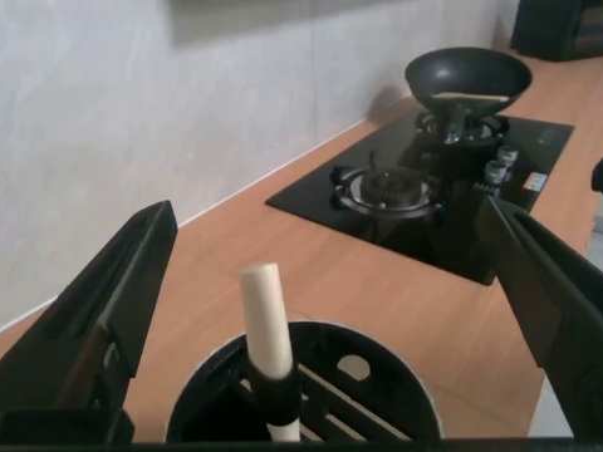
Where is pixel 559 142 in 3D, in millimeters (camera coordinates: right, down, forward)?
(583, -189, 926)

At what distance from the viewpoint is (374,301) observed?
55.7 centimetres

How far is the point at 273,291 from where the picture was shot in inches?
5.89

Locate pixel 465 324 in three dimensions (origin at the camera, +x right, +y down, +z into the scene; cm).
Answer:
(20.8, 12.5, 51.9)

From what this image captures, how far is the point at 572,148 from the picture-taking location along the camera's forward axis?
0.90 meters

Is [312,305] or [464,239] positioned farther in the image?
[464,239]

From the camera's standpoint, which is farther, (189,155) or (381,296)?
(189,155)

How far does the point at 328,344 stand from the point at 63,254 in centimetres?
48.6

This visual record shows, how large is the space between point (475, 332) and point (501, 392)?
0.09 metres

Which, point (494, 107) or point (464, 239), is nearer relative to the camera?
point (464, 239)

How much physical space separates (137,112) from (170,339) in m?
0.33

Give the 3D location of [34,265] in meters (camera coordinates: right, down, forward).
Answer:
(-0.364, 0.054, 0.550)

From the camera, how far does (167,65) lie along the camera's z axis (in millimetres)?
619

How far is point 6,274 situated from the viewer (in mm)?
527

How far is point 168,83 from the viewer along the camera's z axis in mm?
631

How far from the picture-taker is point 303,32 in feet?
2.77

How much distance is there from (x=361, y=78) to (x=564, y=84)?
0.68 metres

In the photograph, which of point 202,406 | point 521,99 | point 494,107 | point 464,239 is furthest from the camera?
point 521,99

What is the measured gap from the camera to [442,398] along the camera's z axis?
42.8 centimetres

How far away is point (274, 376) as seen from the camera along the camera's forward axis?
0.16m

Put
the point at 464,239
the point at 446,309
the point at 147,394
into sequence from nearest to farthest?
the point at 147,394 < the point at 446,309 < the point at 464,239

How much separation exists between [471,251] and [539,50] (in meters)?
1.26

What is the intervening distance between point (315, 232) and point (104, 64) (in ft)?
1.32
